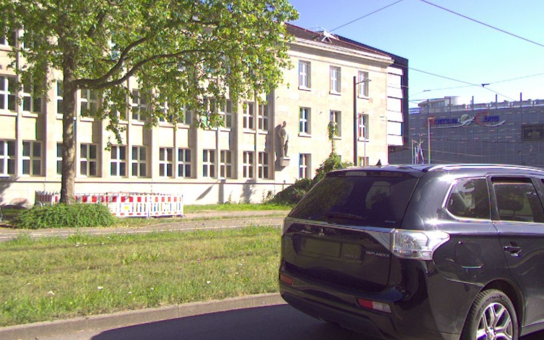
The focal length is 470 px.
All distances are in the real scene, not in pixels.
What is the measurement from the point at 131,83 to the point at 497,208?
2794 cm

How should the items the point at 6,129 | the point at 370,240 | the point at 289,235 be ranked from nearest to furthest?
the point at 370,240
the point at 289,235
the point at 6,129

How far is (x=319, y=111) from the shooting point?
1532 inches

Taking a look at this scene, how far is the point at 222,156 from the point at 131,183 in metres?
7.26

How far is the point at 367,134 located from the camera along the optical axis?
42166 mm

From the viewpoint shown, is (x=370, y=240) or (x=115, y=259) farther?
(x=115, y=259)

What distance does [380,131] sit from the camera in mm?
43187

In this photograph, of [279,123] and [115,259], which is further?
[279,123]

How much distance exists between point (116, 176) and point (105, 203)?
9471mm

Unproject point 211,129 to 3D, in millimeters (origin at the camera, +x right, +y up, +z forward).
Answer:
(-4325, 2696, 33090)

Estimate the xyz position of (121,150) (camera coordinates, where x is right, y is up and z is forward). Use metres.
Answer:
(-11.39, 1.47, 34.66)

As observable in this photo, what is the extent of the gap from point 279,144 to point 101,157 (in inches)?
538

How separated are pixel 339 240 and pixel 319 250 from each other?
195mm

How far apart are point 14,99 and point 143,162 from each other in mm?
8552

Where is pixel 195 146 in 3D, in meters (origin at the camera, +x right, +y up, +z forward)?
(-5.24, 1.56, 31.89)

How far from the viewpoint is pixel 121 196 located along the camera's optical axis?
2040 centimetres

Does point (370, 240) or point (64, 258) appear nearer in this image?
point (370, 240)

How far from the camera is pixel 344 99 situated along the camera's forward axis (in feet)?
134

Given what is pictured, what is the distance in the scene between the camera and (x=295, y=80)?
123 feet

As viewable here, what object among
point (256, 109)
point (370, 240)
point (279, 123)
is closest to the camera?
point (370, 240)

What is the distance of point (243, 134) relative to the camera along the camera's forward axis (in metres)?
34.7

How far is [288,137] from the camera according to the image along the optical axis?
121 feet

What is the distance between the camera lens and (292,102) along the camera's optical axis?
37186mm
